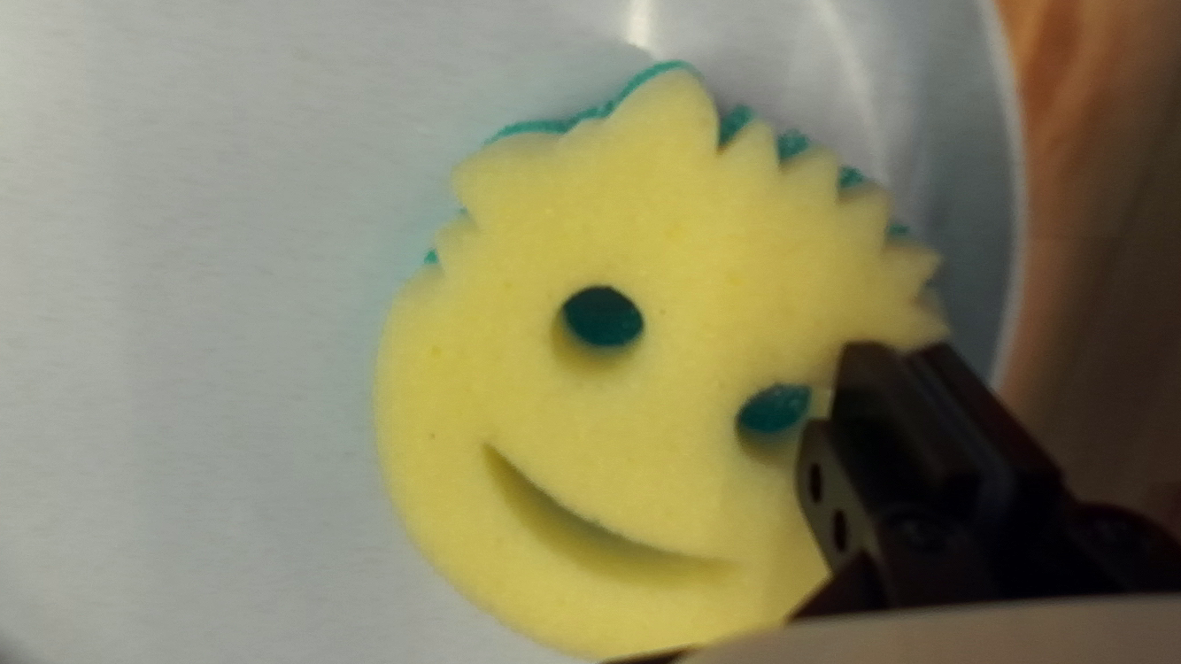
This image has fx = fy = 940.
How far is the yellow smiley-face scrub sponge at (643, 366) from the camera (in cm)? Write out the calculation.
Physical size ≈ 9.6 cm
Edge pixels: (514, 630), (763, 123)
Apparent size = √((763 − 514)² + (630 − 123)²) = 565 px
Depth = focal length × physical size ÷ apparent size = 940 × 9.6 ÷ 565 = 16.0 cm
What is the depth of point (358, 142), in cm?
17.5
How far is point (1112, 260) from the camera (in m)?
0.21
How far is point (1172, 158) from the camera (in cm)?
20.5
